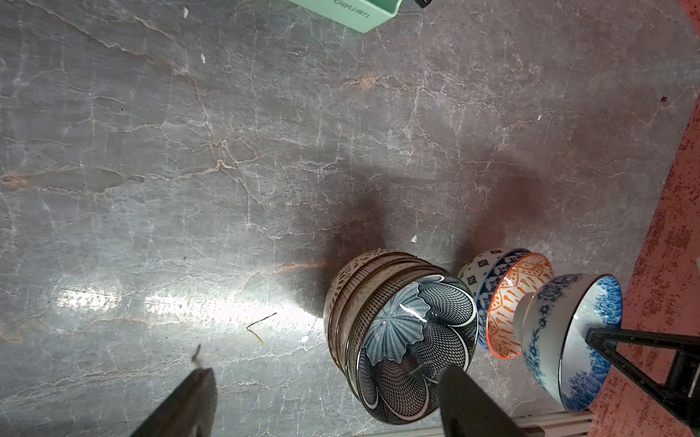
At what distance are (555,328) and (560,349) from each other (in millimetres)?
15

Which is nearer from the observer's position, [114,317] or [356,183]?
[114,317]

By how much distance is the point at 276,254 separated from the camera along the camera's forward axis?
10.63 inches

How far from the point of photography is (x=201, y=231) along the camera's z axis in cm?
23.4

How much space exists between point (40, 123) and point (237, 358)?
0.727 feet

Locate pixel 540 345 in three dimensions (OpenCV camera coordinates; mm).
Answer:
(158, 100, 270)

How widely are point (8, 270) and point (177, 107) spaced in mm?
148

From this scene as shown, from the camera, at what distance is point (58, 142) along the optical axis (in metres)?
0.18

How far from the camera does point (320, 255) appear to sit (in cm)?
29.3

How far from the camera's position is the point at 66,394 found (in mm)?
208

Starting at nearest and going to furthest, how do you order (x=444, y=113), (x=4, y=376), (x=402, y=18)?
(x=4, y=376) → (x=402, y=18) → (x=444, y=113)

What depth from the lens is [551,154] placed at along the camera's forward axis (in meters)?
0.45

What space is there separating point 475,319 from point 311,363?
16.6 cm

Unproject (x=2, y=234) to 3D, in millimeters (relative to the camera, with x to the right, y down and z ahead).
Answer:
(-223, 10, 173)

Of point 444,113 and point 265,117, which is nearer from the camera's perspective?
point 265,117

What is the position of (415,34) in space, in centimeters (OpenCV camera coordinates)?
(6.3, -17.0, 29.7)

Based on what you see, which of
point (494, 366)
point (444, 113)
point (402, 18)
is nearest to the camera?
point (402, 18)

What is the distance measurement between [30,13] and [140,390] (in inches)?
10.17

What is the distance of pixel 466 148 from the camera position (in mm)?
364

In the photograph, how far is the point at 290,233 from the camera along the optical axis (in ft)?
0.90

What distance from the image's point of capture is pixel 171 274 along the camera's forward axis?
0.751 ft

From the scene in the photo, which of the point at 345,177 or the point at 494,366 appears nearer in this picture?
the point at 345,177

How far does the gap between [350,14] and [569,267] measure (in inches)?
20.66
